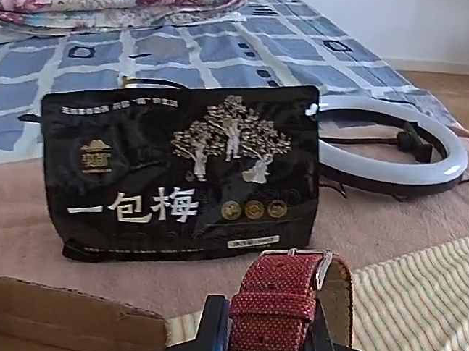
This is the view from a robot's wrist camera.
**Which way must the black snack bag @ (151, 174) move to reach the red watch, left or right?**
right

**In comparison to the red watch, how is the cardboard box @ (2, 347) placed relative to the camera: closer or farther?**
farther

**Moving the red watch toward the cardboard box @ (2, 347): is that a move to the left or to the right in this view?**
left

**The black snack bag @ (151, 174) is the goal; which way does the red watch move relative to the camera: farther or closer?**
farther

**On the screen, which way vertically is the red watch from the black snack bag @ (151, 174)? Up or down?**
down

